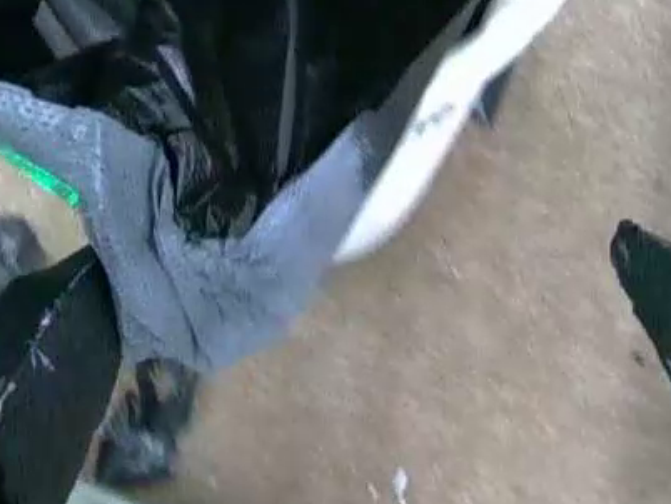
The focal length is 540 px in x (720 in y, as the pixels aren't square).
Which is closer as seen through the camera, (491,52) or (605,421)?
(491,52)

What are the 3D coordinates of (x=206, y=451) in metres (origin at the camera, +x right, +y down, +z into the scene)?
(-0.099, 0.113, 0.413)

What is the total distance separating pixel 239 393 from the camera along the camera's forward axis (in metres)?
0.420

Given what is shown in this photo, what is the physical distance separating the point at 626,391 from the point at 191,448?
1.094ft

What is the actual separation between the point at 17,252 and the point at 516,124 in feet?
1.403

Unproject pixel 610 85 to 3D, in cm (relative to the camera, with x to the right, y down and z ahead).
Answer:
(23.7, -10.8, 46.9)

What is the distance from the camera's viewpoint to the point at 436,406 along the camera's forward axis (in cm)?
42.0

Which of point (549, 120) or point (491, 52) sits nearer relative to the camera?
point (491, 52)

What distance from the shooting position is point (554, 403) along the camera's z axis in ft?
1.376

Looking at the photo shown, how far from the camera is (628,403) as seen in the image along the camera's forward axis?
1.372 feet

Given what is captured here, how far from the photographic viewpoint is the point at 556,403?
419 mm

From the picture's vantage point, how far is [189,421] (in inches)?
16.41

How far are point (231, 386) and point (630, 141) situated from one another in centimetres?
36.3

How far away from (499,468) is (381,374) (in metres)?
0.101

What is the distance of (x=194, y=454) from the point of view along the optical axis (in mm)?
413

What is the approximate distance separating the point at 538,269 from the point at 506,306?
3.5 centimetres

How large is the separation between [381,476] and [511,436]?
0.101 metres

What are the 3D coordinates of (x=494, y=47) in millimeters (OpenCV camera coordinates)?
(57, -55, 192)

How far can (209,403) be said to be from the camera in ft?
1.374

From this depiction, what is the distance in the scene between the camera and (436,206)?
450 mm

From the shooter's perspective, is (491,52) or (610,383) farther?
(610,383)
